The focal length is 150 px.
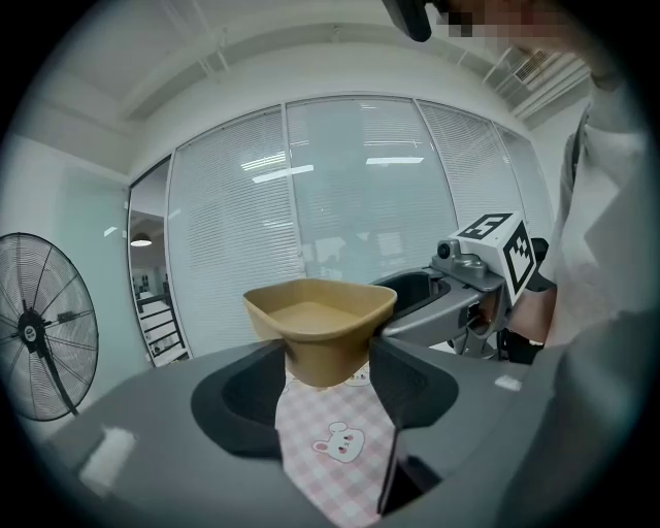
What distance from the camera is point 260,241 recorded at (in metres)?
0.928

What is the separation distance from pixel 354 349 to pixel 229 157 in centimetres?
141.3

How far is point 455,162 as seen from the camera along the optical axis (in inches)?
35.61

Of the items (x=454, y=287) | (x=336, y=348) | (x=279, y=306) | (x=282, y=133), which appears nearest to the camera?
(x=336, y=348)

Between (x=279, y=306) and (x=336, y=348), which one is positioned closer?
(x=336, y=348)

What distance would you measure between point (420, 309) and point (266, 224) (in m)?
0.986

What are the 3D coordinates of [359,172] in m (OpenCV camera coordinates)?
(0.187, -0.582, 0.907)

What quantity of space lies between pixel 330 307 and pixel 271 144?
122.8 centimetres

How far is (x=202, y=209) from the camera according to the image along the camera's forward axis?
3.042ft

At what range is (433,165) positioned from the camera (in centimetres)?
90.3

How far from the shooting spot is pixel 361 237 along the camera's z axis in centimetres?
92.3

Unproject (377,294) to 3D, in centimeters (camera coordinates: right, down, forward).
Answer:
(4.3, 2.8, 13.6)

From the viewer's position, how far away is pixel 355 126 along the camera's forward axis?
0.894 metres

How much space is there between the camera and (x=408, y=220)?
0.919 meters

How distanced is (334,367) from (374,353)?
2.7cm

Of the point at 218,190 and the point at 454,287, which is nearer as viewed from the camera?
the point at 454,287

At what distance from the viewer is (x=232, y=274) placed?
93.9cm

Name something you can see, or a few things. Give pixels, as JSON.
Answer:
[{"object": "container", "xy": [319, 315]}]
